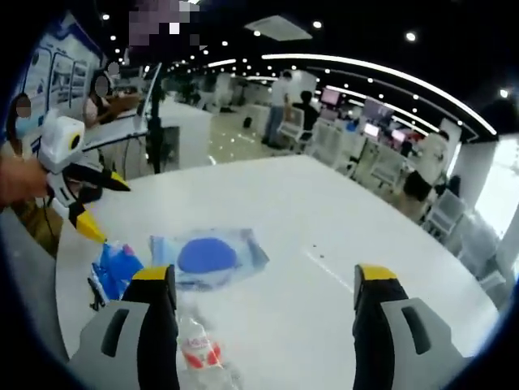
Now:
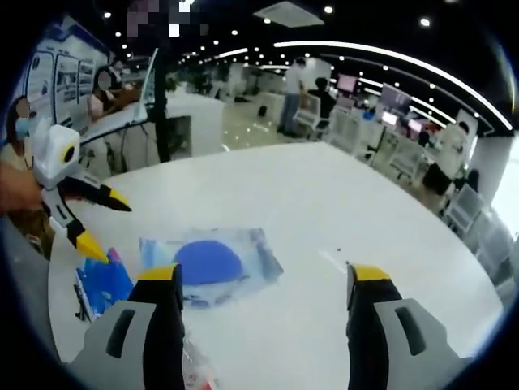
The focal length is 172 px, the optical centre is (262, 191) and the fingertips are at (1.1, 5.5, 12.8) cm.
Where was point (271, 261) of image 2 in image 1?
[259, 252]
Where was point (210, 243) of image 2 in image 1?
[210, 240]
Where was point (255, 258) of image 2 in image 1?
[247, 251]
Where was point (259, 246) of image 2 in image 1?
[249, 242]
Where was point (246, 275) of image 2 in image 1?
[239, 264]
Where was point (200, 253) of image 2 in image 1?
[202, 248]
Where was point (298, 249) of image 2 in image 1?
[280, 245]
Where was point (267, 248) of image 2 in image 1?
[255, 243]
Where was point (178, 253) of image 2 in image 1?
[183, 248]
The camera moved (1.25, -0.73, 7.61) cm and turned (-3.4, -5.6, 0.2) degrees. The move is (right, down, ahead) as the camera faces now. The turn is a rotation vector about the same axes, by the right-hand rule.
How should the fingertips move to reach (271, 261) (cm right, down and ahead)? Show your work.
In image 1: (259, 252)
Lens distortion: small
With the camera's turn undone = (259, 252) rotated by (3.4, 5.6, -0.2) degrees = (276, 241)
Parallax in y = 241 − 261 = -20 px
Pixels from centre = 241 − 191 = 50 px
Depth = (focal length × move down − pixels from centre × move ahead) ÷ parallax = (172 × (-0.73) − 50 × 7.61) ÷ (-20) = (-125.56 − 380.5) ÷ (-20) = -506.06 ÷ (-20) = 25.3 cm
Right of the camera ≈ 1.4 cm
Down from the camera ≈ 10.8 cm
Offset = (right, down, depth) − fingertips = (1.4, 10.8, 25.3) − (1.1, 5.5, 12.8) = (0.3, 5.3, 12.5) cm
Is that point where the fingertips would close? no
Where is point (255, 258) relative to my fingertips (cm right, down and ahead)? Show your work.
In image 1: (247, 251)
Lens distortion: too large to triangulate
Estimated depth ≈ 25.5 cm
Right of the camera ≈ -1.1 cm
Down from the camera ≈ 10.4 cm
Offset = (right, down, depth) − fingertips = (-1.1, 10.4, 25.5) − (1.1, 5.5, 12.8) = (-2.2, 4.9, 12.7) cm
Is that point where the fingertips would close? no
